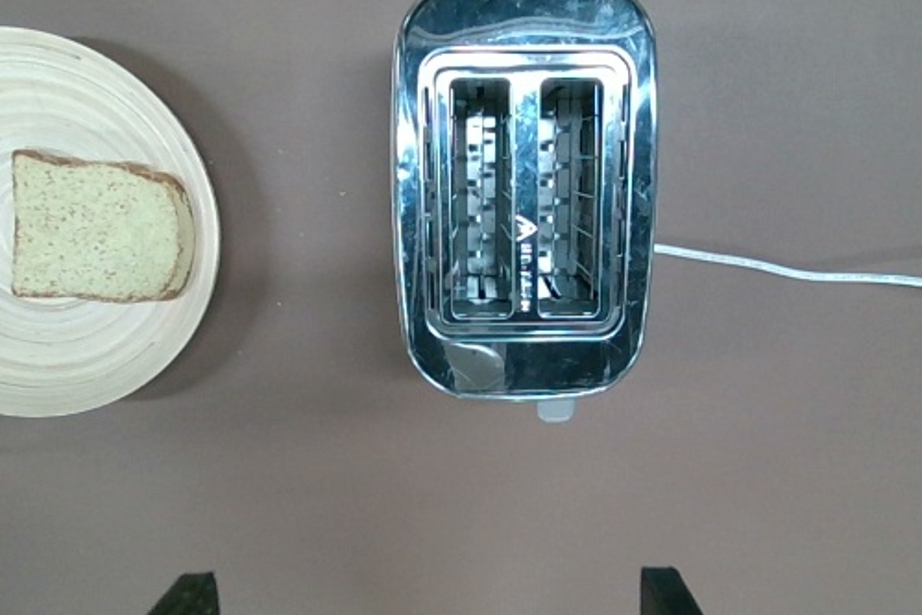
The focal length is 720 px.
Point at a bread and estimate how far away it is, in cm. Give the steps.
Pixel: (100, 228)
Edges: (97, 299), (106, 162)
Size in the image = √((106 − 97)² + (299 − 162)²) = 137 px
Actual size ≈ 11.0 cm
Distance from the camera = focal length × actual size / size in the image = 720 × 11.0 / 137 = 57.8 cm
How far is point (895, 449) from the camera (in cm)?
64.7
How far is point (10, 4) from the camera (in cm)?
56.5
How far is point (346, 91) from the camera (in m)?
0.578
